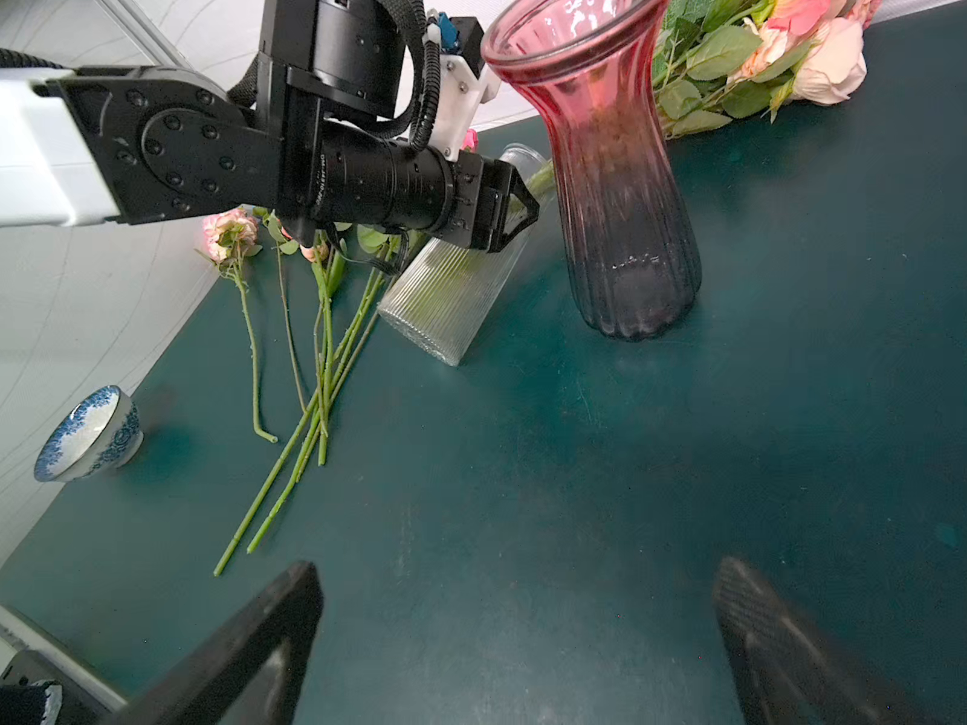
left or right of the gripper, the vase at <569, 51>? Pretty sure it's right.
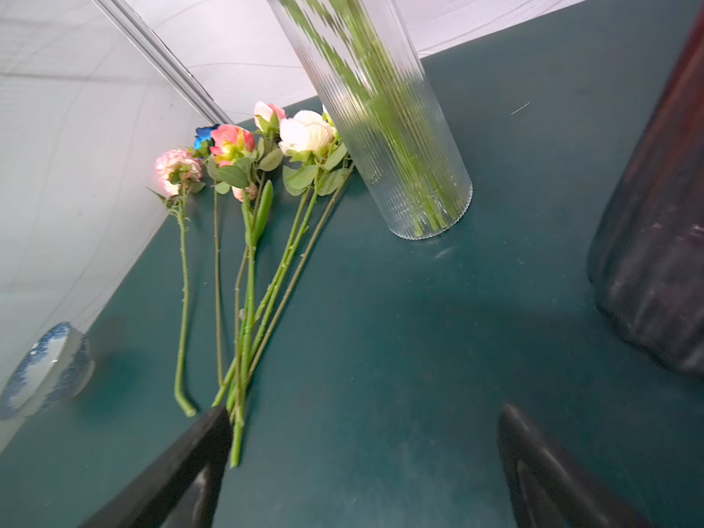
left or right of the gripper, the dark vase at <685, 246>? Pretty sure it's right.
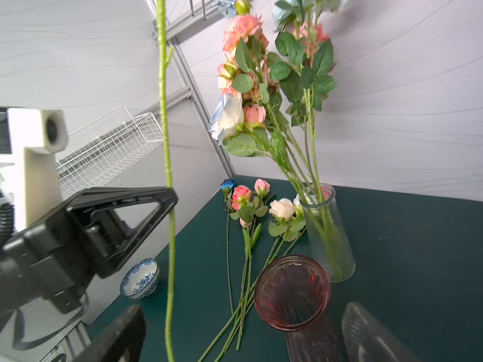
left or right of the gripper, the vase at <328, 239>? Pretty sure it's right.
